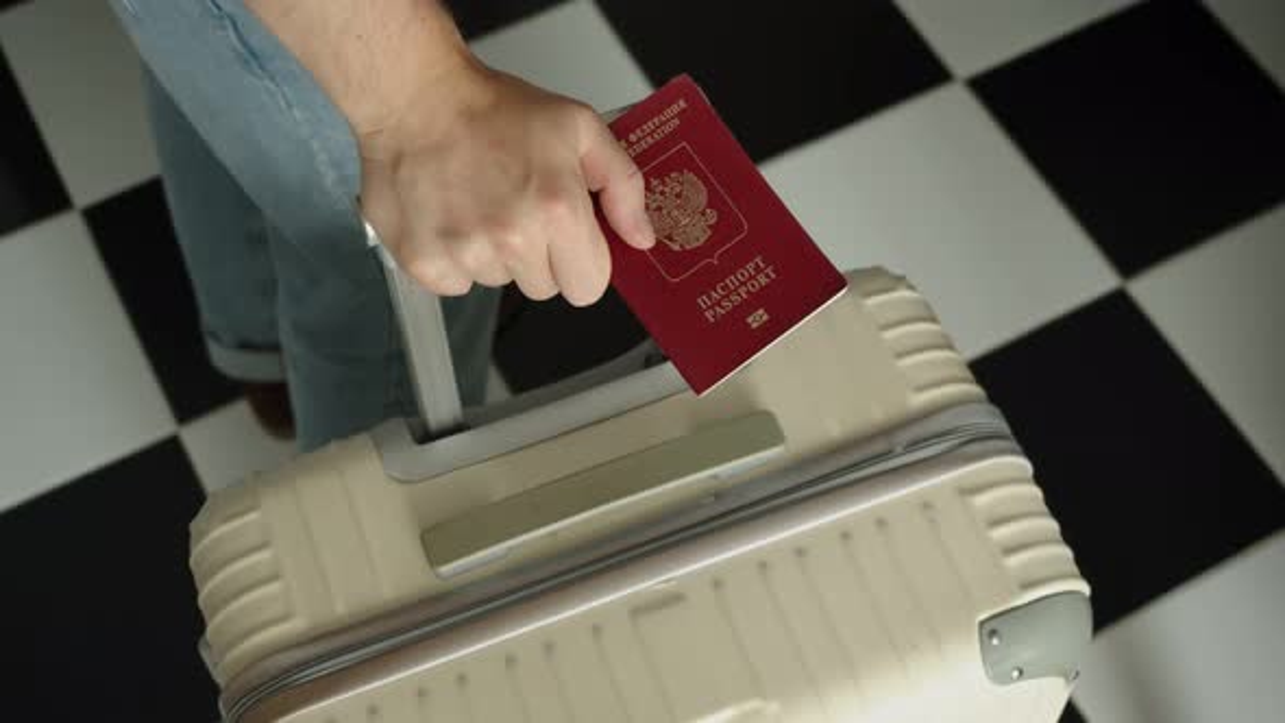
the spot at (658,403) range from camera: 79.0 cm
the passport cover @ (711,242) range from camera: 75.8 cm
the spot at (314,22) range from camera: 71.2 cm
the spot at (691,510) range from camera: 76.6 cm
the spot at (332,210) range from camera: 86.0 cm
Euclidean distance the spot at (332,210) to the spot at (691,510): 22.5 cm
